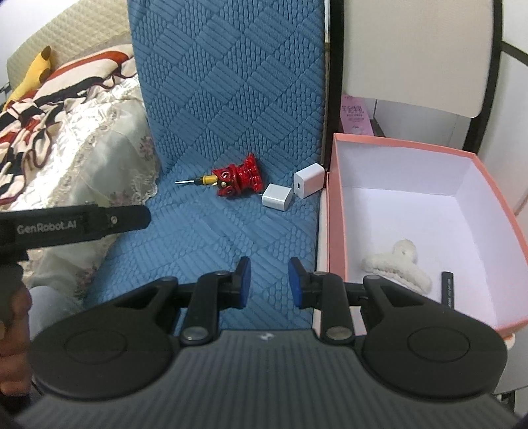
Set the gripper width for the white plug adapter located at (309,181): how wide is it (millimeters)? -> Roughly 64 mm.
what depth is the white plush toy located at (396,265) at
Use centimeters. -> Close to 30.6 cm.
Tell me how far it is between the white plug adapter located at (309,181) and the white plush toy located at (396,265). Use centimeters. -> Around 20.7 cm.
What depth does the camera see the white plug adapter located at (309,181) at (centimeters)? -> The depth is 42.4 cm.
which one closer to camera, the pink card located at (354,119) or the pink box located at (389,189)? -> Should be the pink box.
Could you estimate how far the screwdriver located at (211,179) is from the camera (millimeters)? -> That's 476 mm.
